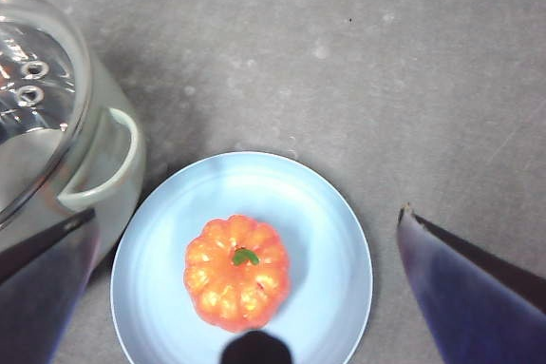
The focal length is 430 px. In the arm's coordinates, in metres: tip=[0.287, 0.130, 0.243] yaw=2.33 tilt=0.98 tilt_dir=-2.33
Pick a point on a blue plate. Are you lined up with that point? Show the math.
Blue plate: pixel (321, 319)
Where the gripper would land, going straight down: (271, 345)
Offset right in the image ≈ 0.038 m
Offset up in the image ≈ 0.017 m
Image right, in the arm's axes = (cos(yaw), sin(yaw)) = (cos(2.33), sin(2.33)) = (-0.688, 0.725)
Image up, in the arm's axes = (-sin(yaw), cos(yaw)) = (-0.725, -0.688)
Move = offset right × image right + offset up × image up = 0.038 × (-0.688, 0.725) + 0.017 × (-0.725, -0.688) = (-0.038, 0.016) m
Goal = tip + move = (0.287, 0.130) + (-0.038, 0.016) = (0.249, 0.146) m
Length of the move = √((-0.038)² + 0.016²) = 0.041 m
Lined up (within 0.02 m)? 0.041 ≥ 0.02, so no
